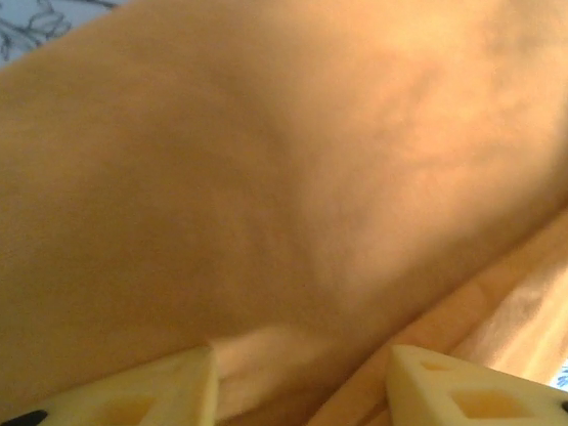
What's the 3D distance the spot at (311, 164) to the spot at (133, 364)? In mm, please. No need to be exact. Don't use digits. Fifty-seven millimetres.
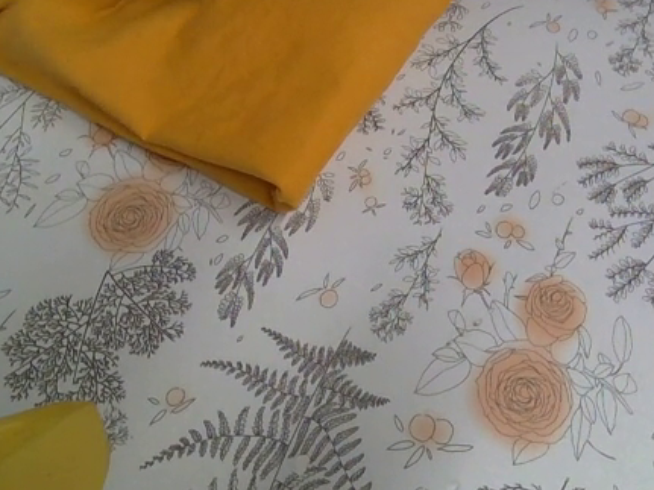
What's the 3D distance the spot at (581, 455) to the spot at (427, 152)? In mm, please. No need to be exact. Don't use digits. One hundred fifty-three millimetres.
